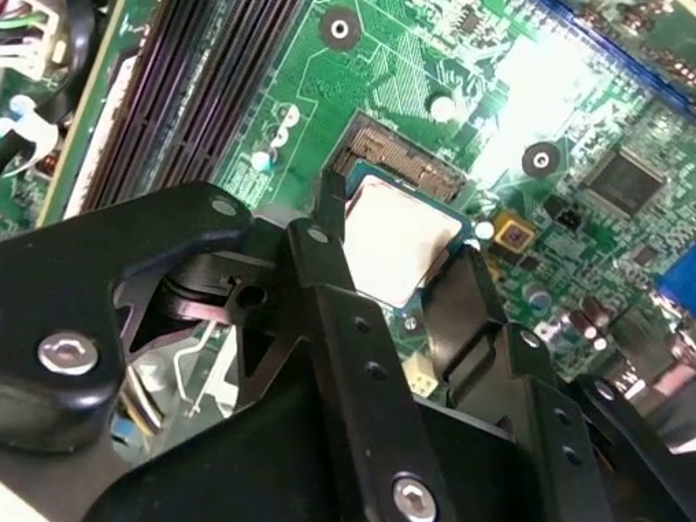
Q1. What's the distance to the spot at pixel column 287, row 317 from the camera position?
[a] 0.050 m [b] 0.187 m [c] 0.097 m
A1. c

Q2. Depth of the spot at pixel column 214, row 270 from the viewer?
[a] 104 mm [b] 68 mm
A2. a

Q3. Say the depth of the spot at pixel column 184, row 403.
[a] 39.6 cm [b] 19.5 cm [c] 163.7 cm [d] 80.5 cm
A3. b

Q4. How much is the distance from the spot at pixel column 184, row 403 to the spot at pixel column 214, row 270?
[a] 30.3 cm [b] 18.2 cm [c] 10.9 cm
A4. c

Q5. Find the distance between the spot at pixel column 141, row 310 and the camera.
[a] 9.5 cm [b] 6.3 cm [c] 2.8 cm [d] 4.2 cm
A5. a

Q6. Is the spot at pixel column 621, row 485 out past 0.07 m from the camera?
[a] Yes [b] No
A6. a

